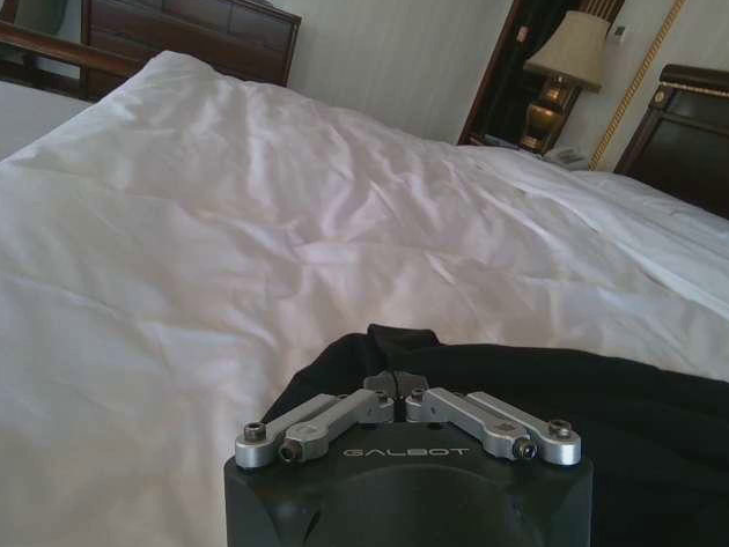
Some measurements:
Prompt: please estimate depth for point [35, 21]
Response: 2426 mm.

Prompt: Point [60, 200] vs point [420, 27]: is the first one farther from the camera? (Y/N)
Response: N.

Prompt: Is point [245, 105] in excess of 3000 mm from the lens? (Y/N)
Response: N.

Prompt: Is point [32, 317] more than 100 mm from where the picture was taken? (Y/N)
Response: Y.

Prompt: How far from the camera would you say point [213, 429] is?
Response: 267 mm.

